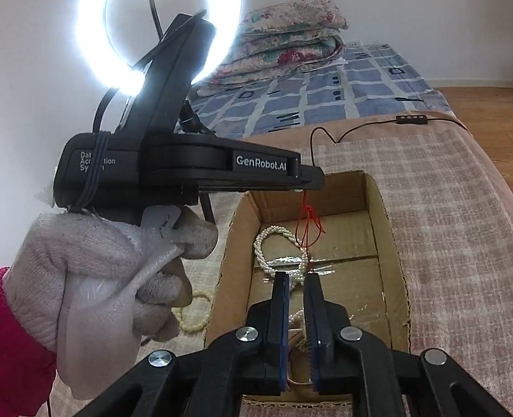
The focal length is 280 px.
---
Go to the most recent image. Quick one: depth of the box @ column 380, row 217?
Depth: 11.1 in.

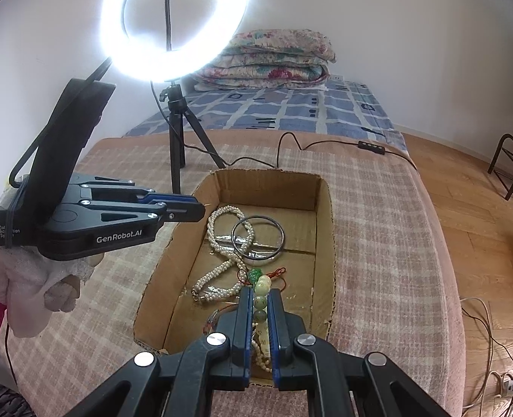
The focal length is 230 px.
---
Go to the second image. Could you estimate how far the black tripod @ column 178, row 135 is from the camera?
14.7 in.

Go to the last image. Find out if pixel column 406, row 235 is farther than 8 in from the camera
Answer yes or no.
yes

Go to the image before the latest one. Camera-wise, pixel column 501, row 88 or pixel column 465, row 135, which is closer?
Pixel column 465, row 135 sits closer.

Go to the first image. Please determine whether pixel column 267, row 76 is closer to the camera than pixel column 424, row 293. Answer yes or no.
no

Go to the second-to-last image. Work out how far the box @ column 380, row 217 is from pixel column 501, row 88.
I'd say 71.5 in.

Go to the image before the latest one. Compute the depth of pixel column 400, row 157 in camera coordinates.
Somewhere near 16.6 in.

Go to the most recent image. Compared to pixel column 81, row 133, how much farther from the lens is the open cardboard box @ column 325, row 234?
Approximately 6.6 in.

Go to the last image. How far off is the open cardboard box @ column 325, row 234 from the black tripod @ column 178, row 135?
Roughly 11.4 in in a straight line.

